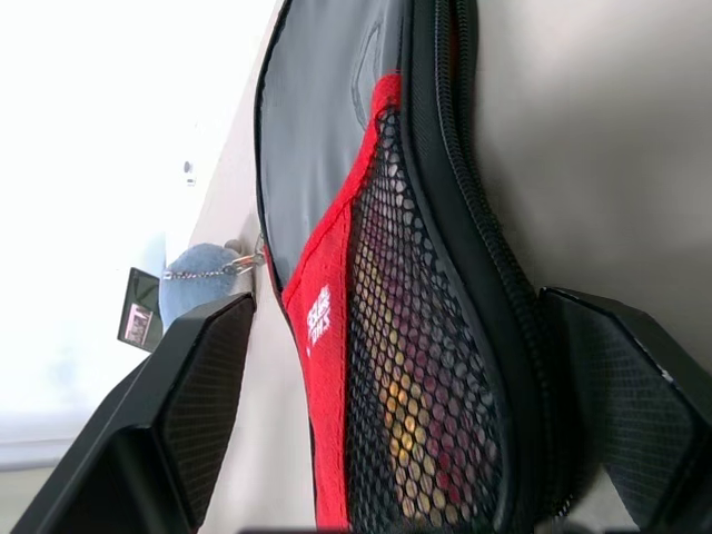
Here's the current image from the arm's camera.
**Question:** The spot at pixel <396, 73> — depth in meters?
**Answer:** about 0.109 m

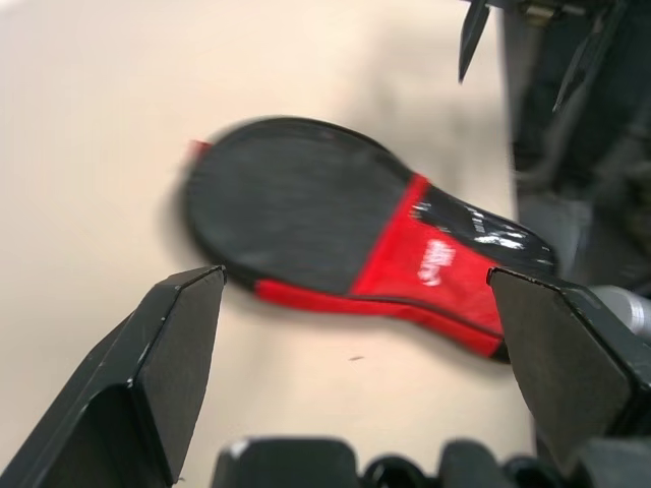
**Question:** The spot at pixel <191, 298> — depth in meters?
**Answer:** about 0.079 m

